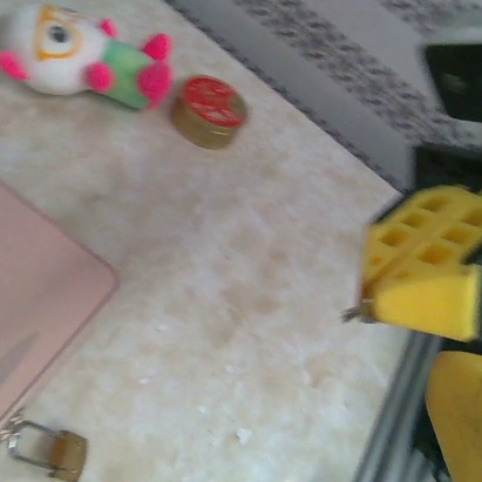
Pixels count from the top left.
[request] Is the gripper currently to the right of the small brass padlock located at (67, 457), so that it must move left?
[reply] yes
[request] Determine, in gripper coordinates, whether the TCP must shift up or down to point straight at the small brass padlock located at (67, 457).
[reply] down
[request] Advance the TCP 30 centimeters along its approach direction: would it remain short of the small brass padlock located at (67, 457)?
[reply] no
